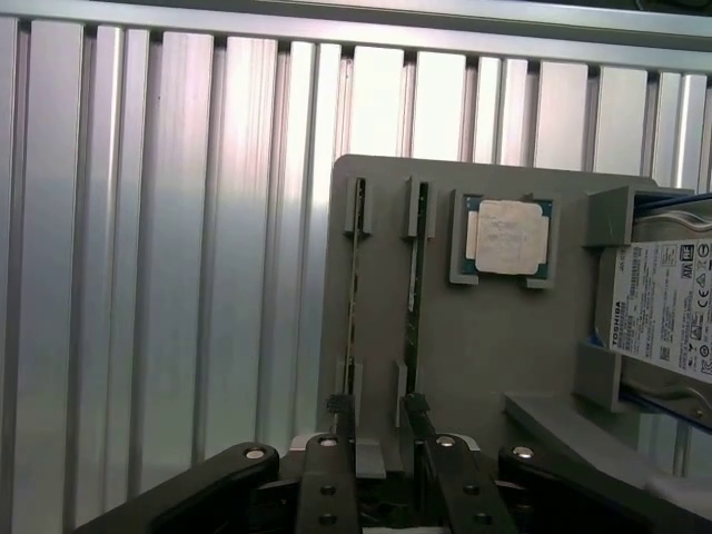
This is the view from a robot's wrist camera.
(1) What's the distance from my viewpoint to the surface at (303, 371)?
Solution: around 0.28 meters
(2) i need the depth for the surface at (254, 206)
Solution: around 0.28 meters
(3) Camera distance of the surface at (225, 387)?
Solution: around 0.28 meters
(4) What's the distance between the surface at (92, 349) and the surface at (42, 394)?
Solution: around 0.04 meters
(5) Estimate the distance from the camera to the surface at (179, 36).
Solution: around 0.27 meters
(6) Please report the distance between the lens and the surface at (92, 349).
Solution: around 0.27 meters
